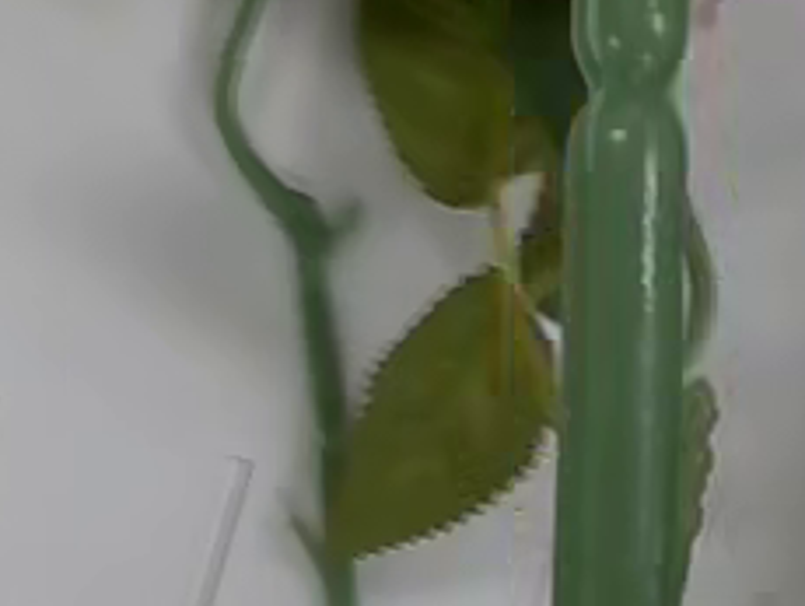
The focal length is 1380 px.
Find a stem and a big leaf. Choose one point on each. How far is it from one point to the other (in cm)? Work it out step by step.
Stem: at (302, 225), depth ≈ 24.9 cm
Big leaf: at (474, 397), depth ≈ 22.7 cm
Difference in the image plane ≈ 4.2 cm
Depth difference = 24.9 − 22.7 = 2.2 cm
Distance = √(difference in the image plane² + depth difference²) = √(4.2² + 2.2²) = 4.7 cm
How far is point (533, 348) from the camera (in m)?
0.223
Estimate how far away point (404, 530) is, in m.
0.236
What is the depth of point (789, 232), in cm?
27.0
